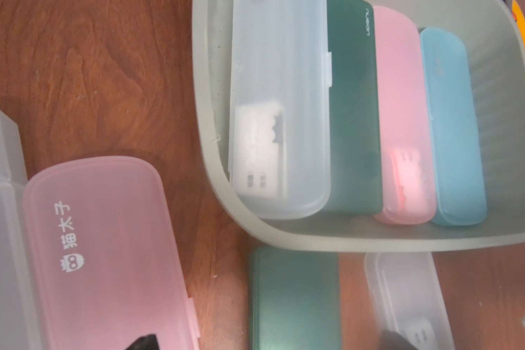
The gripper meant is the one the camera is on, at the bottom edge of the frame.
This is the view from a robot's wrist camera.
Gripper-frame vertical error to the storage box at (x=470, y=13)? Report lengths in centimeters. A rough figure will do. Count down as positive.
-15
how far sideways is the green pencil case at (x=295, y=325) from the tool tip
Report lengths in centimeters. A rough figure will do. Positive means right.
2
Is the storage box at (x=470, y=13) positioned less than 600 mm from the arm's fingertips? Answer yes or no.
yes
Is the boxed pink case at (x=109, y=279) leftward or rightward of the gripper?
left
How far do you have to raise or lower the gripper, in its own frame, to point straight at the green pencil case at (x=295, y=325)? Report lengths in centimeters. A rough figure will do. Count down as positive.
6
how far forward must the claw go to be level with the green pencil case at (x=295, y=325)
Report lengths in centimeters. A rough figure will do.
6
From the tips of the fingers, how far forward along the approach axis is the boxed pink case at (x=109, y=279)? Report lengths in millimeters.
46
